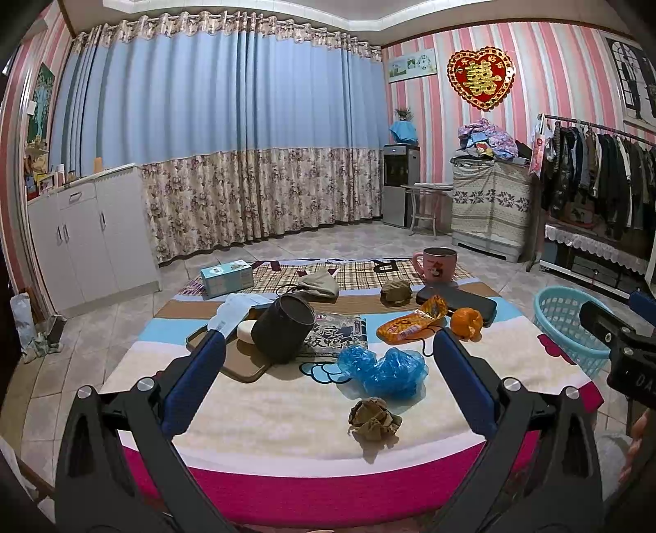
[INFO] farthest of point (x=272, y=327) and point (x=235, y=212): point (x=235, y=212)
[INFO] point (x=256, y=75) distance from viewpoint (metres): 1.98
[INFO] point (x=237, y=162) distance from viewpoint (metres): 2.19
[INFO] deeper object, point (x=256, y=341) vs point (x=409, y=155): point (x=409, y=155)
[INFO] point (x=474, y=285) depth value (metres): 0.50
